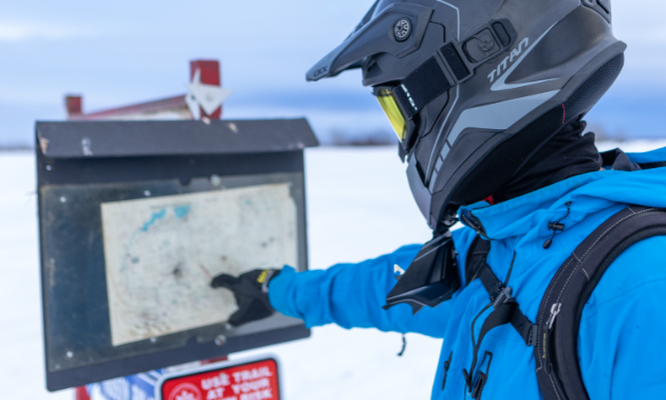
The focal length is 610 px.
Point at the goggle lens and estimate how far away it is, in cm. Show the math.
Location: (392, 111)
Edge pixels: (381, 89), (404, 139)
Span in pixels = sqrt((404 - 381)^2 + (139 - 89)^2) = 55 px
Real span ≈ 10.4 cm
Depth = focal length * real span / span in pixels = 610 * 10.4 / 55 = 115.3 cm
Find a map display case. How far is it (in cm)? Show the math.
Location: (163, 238)
Edge pixels: (44, 335), (304, 120)
Span in pixels = sqrt((304 - 44)^2 + (335 - 120)^2) = 337 px
Real span ≈ 74.0 cm
Depth = focal length * real span / span in pixels = 610 * 74.0 / 337 = 133.9 cm
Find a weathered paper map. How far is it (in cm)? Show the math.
Location: (190, 254)
Edge pixels: (110, 294), (294, 203)
Span in pixels = sqrt((294 - 110)^2 + (294 - 203)^2) = 205 px
Real span ≈ 46.0 cm
Depth = focal length * real span / span in pixels = 610 * 46.0 / 205 = 136.9 cm
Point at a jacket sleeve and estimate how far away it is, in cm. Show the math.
Location: (355, 297)
Edge pixels: (269, 289), (450, 306)
Span in pixels = sqrt((450 - 269)^2 + (306 - 289)^2) = 182 px
Real span ≈ 41.5 cm
Depth = focal length * real span / span in pixels = 610 * 41.5 / 182 = 139.1 cm
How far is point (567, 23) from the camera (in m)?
0.986
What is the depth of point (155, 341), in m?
1.361
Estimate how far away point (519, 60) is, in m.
1.001
